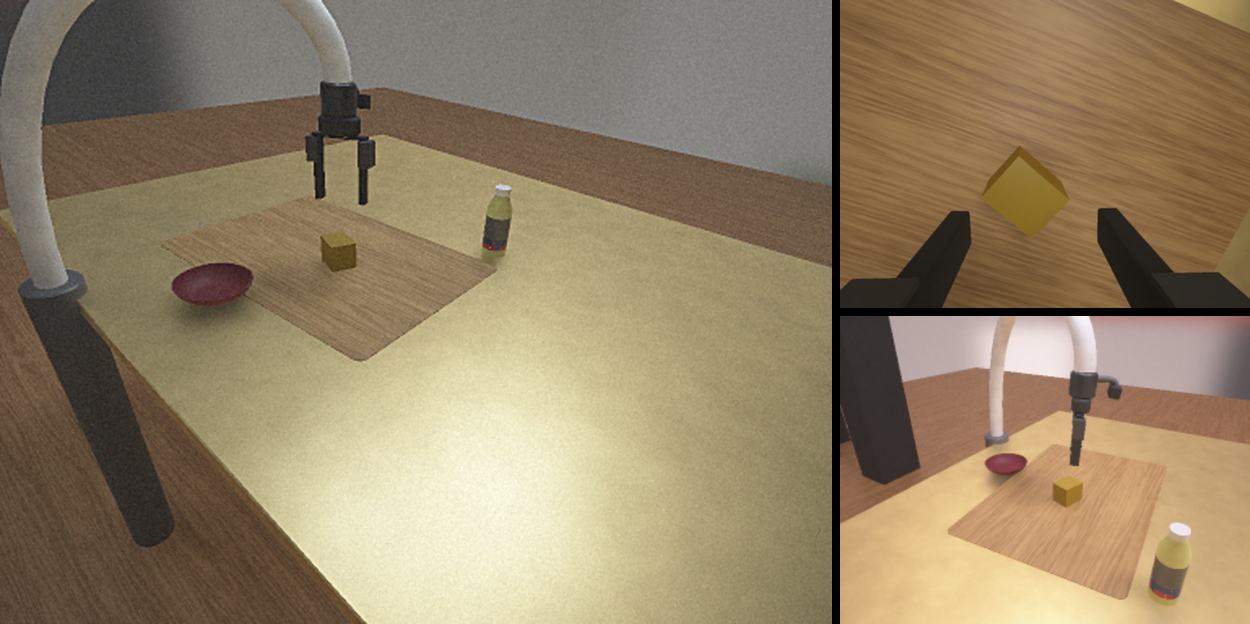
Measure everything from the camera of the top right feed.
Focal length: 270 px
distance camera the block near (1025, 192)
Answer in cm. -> 22.4 cm
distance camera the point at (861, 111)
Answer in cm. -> 24.8 cm
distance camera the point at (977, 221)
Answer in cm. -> 28.0 cm
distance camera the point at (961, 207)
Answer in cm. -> 27.5 cm
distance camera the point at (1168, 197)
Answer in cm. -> 29.0 cm
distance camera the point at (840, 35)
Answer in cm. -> 23.3 cm
